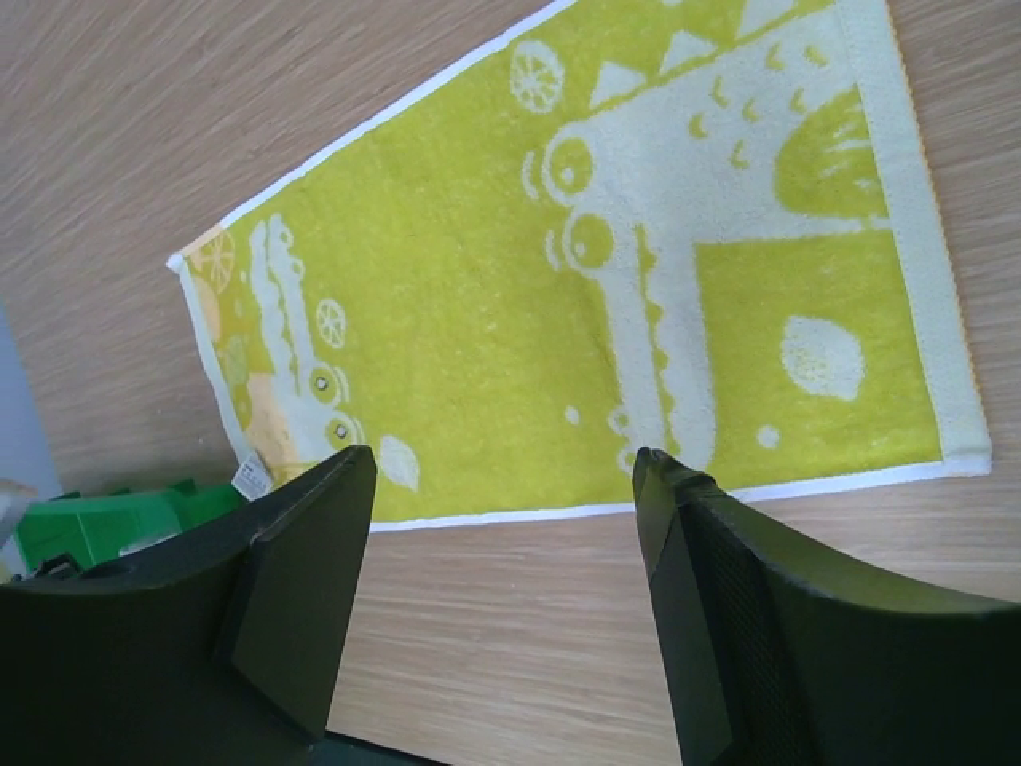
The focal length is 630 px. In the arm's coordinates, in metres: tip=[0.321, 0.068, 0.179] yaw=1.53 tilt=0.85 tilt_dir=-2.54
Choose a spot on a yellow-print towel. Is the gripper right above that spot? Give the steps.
Yellow-print towel: pixel (646, 224)
Going straight down, the gripper lands at: (707, 356)
Gap right in the picture ≈ -0.031 m
Gap up in the picture ≈ 0.058 m
Picture right, in the arm's axes = (cos(yaw), sin(yaw)) = (cos(1.53), sin(1.53)) = (0.041, 0.999)
Picture up, in the arm's axes = (-sin(yaw), cos(yaw)) = (-0.999, 0.041)
Move = gap right * picture right + gap up * picture up = -0.031 * (0.041, 0.999) + 0.058 * (-0.999, 0.041) = (-0.059, -0.029) m
New position = tip + move = (0.321, 0.068) + (-0.059, -0.029) = (0.262, 0.039) m
Distance to move = sqrt((-0.059)^2 + (-0.029)^2) = 0.066 m
Lined up (within 0.02 m)? 0.066 >= 0.02, so no
